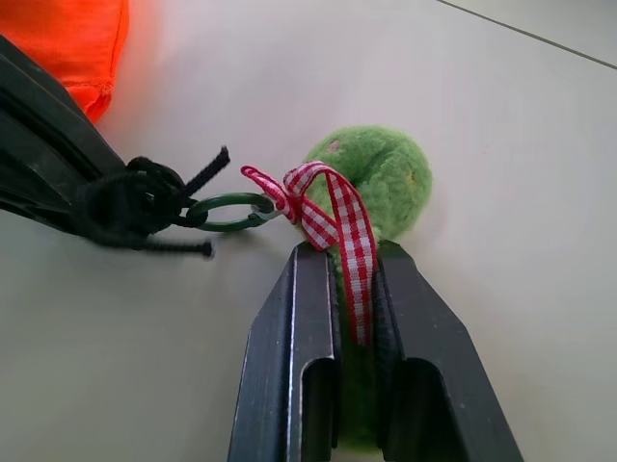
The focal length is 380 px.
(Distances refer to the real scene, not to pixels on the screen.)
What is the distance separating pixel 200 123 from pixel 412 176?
0.073 m

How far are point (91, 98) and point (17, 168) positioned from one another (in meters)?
0.057

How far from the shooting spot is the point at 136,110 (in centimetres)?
13.2

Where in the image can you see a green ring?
(229, 211)

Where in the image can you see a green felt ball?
[376, 178]

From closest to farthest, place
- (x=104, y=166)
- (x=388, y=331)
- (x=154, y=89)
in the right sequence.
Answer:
(x=388, y=331) → (x=104, y=166) → (x=154, y=89)

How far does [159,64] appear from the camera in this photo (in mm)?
146

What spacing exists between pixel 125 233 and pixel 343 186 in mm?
54

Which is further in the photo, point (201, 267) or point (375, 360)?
point (201, 267)

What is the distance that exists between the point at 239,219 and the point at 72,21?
10.6 centimetres

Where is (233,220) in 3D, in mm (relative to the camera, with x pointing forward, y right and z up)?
(105, -20, 3)

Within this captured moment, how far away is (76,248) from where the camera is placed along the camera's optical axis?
0.099 m

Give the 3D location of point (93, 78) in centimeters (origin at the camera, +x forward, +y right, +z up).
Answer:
(12.8, -7.2, 5.2)

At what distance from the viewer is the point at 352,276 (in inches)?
2.86

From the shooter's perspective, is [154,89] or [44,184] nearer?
[44,184]

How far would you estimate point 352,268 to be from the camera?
0.073 meters

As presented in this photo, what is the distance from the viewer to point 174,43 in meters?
0.154

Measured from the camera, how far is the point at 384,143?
0.318 feet

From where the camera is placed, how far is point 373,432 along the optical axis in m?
0.068
